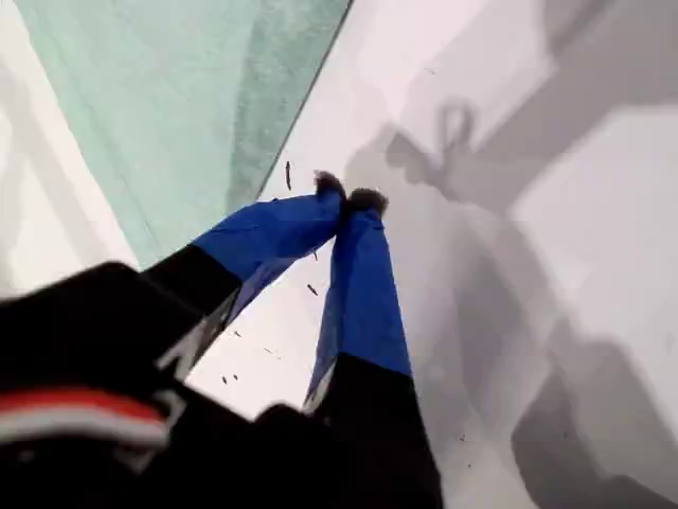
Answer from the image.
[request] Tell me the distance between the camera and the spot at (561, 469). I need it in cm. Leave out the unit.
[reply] 16.7
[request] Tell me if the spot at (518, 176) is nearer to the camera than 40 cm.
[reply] yes
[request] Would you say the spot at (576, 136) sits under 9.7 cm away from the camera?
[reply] no
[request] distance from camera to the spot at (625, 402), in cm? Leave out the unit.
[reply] 15.1
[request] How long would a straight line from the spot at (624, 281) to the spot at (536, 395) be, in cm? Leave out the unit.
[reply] 4.6
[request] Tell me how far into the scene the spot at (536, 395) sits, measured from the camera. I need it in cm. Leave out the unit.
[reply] 16.7
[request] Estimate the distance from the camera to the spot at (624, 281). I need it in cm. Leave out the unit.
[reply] 14.5
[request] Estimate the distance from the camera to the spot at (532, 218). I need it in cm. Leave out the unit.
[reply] 15.6
